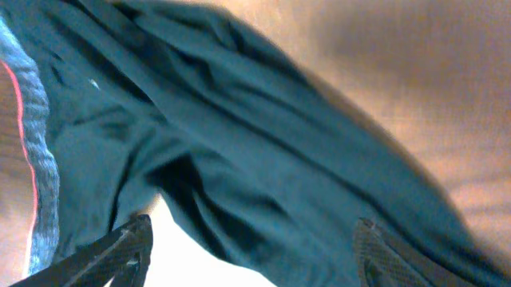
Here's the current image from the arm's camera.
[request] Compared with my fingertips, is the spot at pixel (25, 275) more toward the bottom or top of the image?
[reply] The spot at pixel (25, 275) is nearer the bottom of the image than the fingertips.
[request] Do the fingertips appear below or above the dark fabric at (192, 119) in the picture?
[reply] The fingertips appear below the dark fabric at (192, 119) in the picture.
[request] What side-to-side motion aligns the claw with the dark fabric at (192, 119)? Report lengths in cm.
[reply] Taken left-right from the claw, the dark fabric at (192, 119) is located 5.6cm to the left.
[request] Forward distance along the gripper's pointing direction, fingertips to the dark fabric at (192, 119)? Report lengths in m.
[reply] Along the gripper's pointing direction, the dark fabric at (192, 119) lies ahead of the fingertips by 0.153m.
